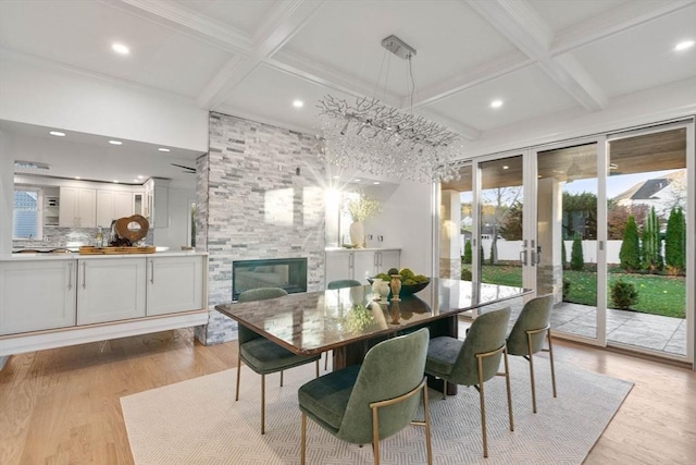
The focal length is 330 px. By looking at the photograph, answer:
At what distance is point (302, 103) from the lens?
3.70m

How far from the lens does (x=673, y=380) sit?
293 centimetres

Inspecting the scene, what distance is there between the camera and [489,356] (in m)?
2.02

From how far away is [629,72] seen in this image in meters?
3.04

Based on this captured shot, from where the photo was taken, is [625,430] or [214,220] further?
[214,220]

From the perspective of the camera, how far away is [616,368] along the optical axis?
10.5 ft

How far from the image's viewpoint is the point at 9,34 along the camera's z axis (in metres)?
2.48

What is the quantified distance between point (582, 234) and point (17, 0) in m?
5.46

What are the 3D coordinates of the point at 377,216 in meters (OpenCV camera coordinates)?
(0.58, -0.31, 6.39)

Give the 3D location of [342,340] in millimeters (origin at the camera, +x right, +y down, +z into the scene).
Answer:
(-28, 498, 1538)

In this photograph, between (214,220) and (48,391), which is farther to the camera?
(214,220)

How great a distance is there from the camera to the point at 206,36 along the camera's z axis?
7.84 feet

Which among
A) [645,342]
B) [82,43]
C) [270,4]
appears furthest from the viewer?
[645,342]

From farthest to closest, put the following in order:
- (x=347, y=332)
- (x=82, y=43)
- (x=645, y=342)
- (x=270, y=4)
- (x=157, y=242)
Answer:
(x=157, y=242) > (x=645, y=342) > (x=82, y=43) > (x=270, y=4) > (x=347, y=332)

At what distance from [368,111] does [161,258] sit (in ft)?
8.61

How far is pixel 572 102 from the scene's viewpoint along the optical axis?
3.72m

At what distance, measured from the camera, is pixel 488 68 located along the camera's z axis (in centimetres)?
290

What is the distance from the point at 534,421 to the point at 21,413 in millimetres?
3533

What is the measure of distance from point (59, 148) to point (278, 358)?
4.76 meters

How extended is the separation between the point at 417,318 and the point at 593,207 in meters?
3.23

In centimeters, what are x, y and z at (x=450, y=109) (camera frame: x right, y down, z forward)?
(122, -146, 396)

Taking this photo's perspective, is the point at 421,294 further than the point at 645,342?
No

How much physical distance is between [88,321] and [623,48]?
5196 mm
